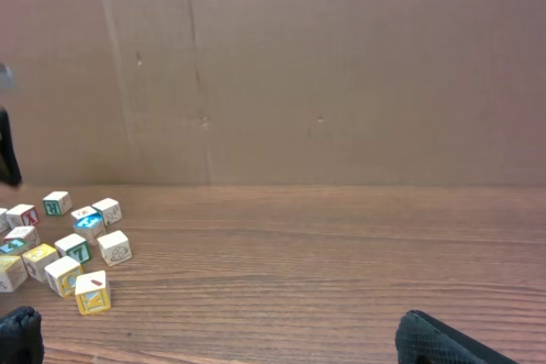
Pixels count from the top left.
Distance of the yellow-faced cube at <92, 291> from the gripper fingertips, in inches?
About 12.1 in.
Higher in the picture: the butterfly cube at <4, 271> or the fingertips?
The butterfly cube at <4, 271>.
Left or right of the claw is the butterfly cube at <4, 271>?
Left.
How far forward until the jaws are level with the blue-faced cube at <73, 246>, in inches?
About 11.8 in.
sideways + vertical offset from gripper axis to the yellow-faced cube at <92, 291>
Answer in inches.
Left by 5.5 in and down by 6.6 in.
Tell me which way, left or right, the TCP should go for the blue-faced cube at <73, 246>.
Left.
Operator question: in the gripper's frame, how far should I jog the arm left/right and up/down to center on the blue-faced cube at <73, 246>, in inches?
Left by 7.6 in and down by 6.6 in.
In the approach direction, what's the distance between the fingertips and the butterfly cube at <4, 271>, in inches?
About 10.2 in.
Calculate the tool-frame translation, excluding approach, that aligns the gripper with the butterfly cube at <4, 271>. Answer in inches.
Left by 10.1 in and down by 6.9 in.
